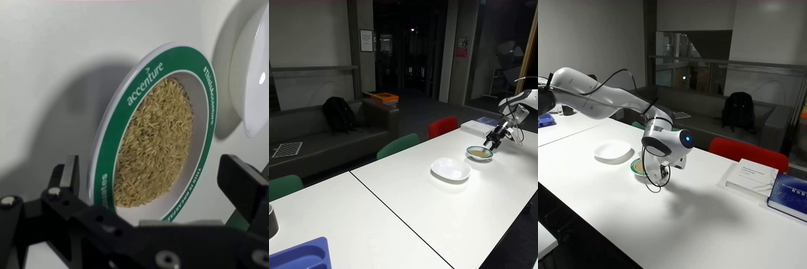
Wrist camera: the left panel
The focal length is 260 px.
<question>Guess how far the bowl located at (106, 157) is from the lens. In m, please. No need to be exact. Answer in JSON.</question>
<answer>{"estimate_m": 0.15}</answer>
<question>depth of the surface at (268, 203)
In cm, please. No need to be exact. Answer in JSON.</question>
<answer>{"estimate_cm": 11}</answer>
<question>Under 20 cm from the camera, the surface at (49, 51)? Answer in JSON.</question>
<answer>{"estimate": true}</answer>
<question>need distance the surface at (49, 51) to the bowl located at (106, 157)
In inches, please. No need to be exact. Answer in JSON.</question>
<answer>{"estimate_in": 3}</answer>
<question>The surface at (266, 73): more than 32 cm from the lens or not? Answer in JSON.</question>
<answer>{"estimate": true}</answer>
